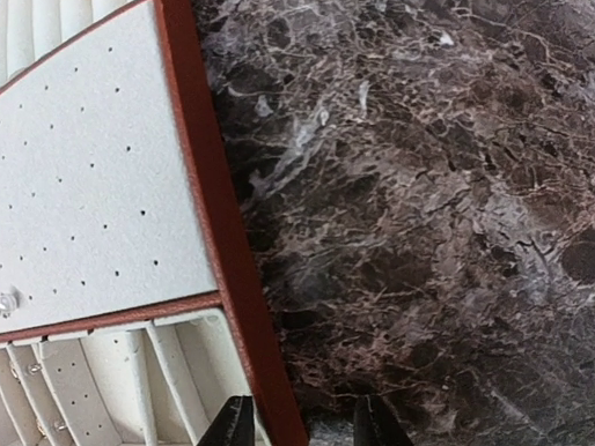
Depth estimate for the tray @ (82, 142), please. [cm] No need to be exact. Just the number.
11
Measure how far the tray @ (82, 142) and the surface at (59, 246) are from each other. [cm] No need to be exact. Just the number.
3
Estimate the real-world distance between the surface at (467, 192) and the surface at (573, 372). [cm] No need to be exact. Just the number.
7
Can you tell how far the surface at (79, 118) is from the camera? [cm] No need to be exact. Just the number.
11
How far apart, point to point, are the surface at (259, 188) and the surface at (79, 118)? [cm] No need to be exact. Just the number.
6
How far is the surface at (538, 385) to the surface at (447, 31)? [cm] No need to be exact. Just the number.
12
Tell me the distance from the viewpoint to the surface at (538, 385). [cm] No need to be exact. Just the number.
10
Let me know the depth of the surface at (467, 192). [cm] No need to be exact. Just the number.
11
